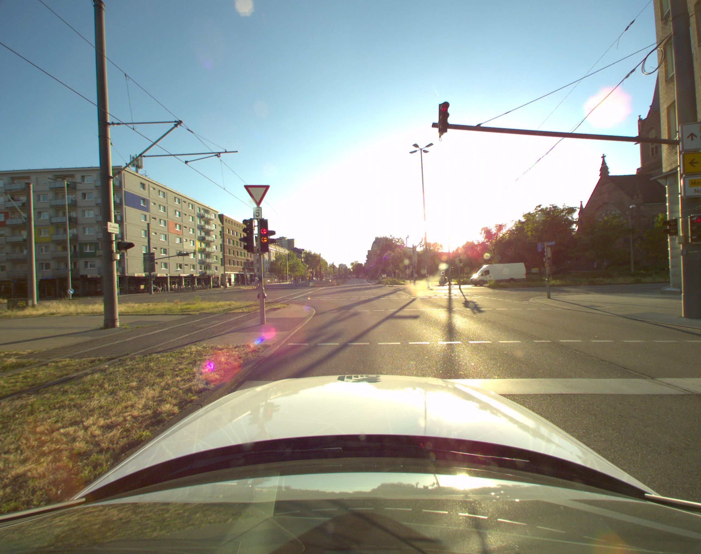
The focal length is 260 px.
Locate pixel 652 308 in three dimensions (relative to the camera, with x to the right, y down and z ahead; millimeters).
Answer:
(11511, 1254, 10155)

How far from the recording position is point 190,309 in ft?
42.8

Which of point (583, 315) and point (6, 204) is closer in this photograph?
point (583, 315)

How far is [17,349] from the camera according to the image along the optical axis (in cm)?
627

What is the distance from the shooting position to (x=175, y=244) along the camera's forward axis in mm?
55046

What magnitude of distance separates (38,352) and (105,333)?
2.06 m

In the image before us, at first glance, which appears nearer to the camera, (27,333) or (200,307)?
(27,333)

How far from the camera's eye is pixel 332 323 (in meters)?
8.55

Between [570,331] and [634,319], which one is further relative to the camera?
[634,319]

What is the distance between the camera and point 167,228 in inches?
2092

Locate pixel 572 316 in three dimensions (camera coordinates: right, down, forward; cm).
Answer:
(796, 147, 963)

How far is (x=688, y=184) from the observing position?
26.5 ft

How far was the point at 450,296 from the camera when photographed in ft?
60.0

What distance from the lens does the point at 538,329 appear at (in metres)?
7.15

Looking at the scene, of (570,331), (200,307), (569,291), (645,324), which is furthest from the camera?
(569,291)

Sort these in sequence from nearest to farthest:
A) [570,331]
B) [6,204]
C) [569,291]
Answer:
[570,331], [569,291], [6,204]

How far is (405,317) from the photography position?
9.71 metres

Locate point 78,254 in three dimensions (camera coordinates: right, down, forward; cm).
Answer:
(-4562, -343, 4325)

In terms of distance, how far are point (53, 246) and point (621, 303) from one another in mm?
69575

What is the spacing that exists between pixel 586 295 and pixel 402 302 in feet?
40.1

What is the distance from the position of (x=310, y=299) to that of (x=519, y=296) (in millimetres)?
14650

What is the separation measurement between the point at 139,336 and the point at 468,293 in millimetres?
19570

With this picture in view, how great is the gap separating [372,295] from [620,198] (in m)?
79.6
